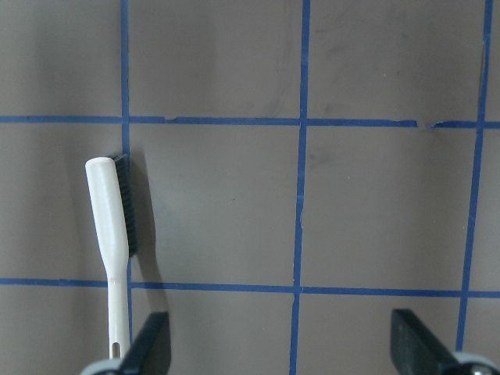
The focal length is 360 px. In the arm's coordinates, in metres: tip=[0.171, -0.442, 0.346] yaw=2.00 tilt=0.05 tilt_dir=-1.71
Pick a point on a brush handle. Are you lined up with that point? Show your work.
Brush handle: at (117, 285)
Spot straight below the gripper: (271, 212)
Error right in the picture: about -0.198 m
Error up in the picture: about -0.084 m
Picture right, in the arm's axes = (cos(yaw), sin(yaw)) = (cos(2.00), sin(2.00)) = (-0.416, 0.909)
Picture up, in the arm's axes = (-sin(yaw), cos(yaw)) = (-0.909, -0.416)
Move = error right * picture right + error up * picture up = -0.198 * (-0.416, 0.909) + (-0.084) * (-0.909, -0.416) = (0.159, -0.145) m
Goal = tip + move = (0.171, -0.442) + (0.159, -0.145) = (0.330, -0.587) m
Length of the move = sqrt(0.159^2 + (-0.145)^2) = 0.215 m
Lined up (within 0.02 m)? 0.215 >= 0.02, so no
